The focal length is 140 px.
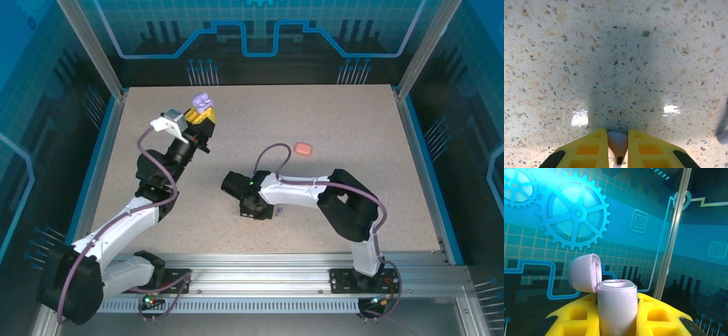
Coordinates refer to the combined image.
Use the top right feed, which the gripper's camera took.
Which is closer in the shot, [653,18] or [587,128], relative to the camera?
[653,18]

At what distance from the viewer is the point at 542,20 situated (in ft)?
0.248

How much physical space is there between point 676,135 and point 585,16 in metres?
0.093

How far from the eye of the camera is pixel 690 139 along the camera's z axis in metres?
0.092

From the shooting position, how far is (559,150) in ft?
0.209

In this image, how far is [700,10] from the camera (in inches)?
2.75

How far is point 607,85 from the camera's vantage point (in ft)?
0.277

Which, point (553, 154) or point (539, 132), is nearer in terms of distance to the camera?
point (553, 154)

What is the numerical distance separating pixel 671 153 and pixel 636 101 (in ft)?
0.115

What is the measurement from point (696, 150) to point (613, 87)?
0.239 ft

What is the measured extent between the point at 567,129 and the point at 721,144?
4.14 inches

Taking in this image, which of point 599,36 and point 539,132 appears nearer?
point 599,36

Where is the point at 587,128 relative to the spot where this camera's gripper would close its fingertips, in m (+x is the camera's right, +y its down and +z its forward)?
(-0.021, -0.005, 0.001)

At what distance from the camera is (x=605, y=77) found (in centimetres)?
8.3

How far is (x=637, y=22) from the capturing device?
0.073 metres

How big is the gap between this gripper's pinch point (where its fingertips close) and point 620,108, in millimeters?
21

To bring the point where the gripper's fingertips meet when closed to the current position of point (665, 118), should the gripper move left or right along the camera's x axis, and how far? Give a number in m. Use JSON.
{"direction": "right", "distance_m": 0.030}

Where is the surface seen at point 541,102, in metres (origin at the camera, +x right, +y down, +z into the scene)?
(-0.050, 0.011, 0.090)

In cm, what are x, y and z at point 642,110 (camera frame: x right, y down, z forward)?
(1.6, 1.6, 8.8)

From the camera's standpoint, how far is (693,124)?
0.290ft

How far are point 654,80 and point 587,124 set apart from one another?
53 mm

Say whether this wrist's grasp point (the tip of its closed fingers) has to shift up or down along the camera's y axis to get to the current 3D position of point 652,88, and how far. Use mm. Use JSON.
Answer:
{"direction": "up", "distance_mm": 32}

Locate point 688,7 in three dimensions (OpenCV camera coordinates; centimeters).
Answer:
(3.7, -4.0, 7.0)

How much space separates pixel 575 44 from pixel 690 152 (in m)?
0.104

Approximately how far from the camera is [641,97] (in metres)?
0.085
